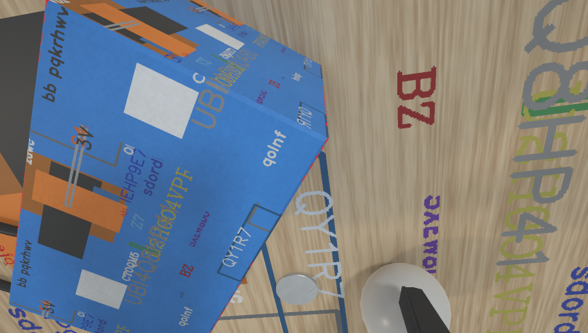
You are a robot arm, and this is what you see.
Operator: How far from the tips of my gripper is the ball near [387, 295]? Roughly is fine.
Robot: Looks like 0.04 m.
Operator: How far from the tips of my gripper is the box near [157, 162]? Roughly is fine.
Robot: Looks like 0.09 m.
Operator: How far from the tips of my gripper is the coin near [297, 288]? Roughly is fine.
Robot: Looks like 0.05 m.
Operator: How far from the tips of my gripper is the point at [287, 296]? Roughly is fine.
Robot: Looks like 0.05 m.
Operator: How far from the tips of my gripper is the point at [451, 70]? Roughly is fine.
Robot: Looks like 0.10 m.
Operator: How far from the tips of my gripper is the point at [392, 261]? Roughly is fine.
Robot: Looks like 0.06 m.
